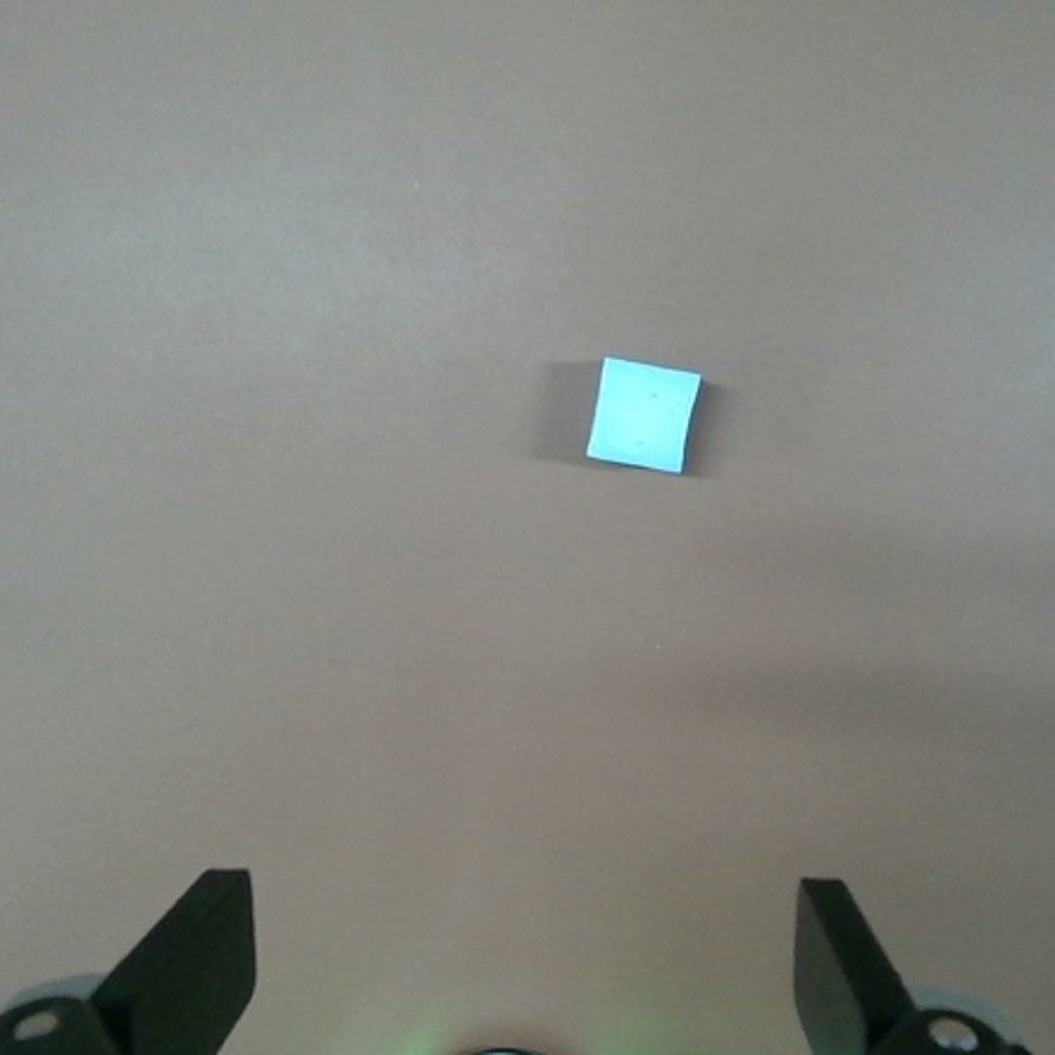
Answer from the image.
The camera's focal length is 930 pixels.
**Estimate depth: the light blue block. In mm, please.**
roughly 566 mm

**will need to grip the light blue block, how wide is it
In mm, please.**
roughly 57 mm

